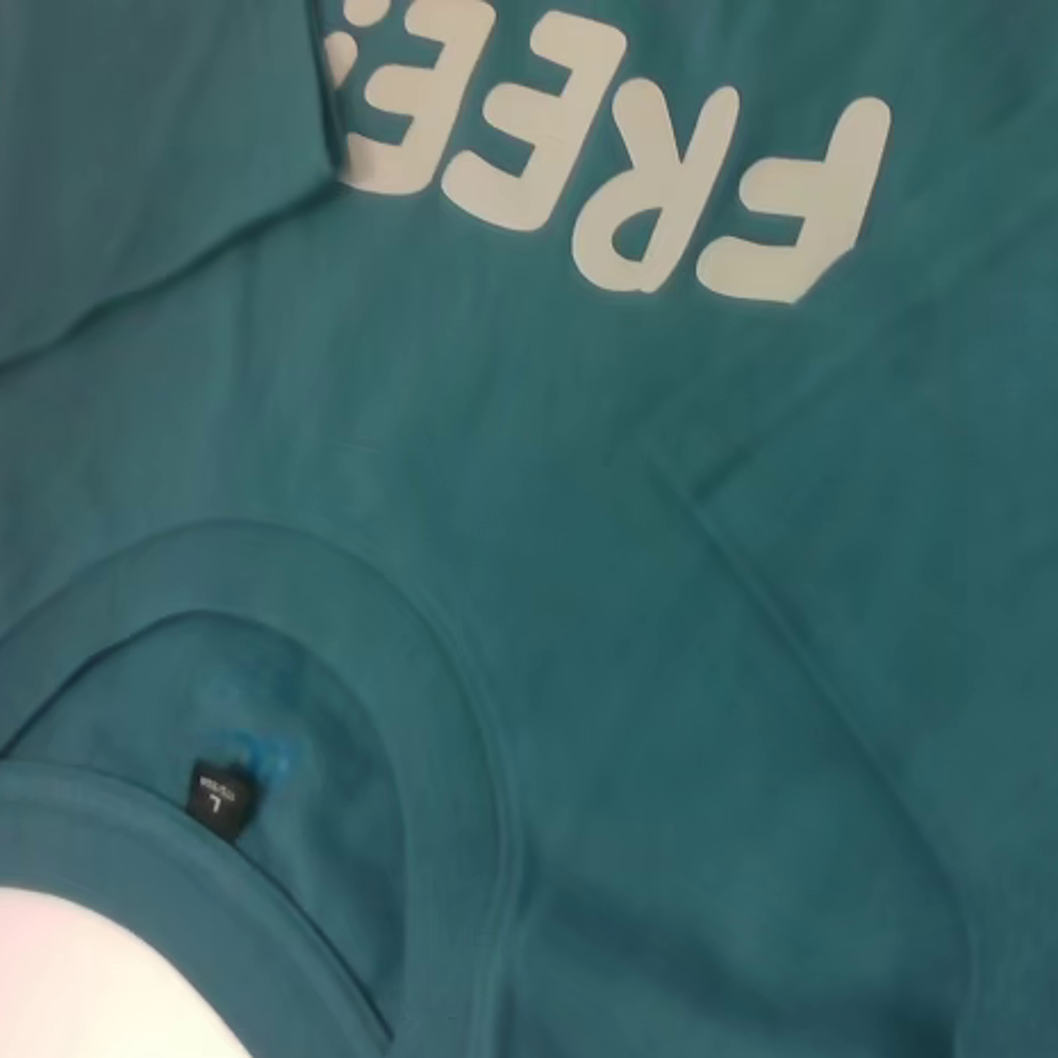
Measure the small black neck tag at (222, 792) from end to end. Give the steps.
Actual size ≈ 1.4 cm
Edge pixels: (214, 831), (227, 768)
Apparent size = sqrt((227 - 214)^2 + (831 - 768)^2) = 64 px
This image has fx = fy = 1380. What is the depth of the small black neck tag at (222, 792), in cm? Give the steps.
Distance from the camera = focal length * actual size / apparent size = 1380 * 1.4 / 64 = 30.2 cm
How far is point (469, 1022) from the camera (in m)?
0.281
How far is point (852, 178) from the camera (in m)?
0.297
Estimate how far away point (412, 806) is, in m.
0.301
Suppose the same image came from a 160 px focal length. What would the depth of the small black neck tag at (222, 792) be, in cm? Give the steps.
Distance from the camera = focal length * actual size / apparent size = 160 * 1.4 / 64 = 3.5 cm
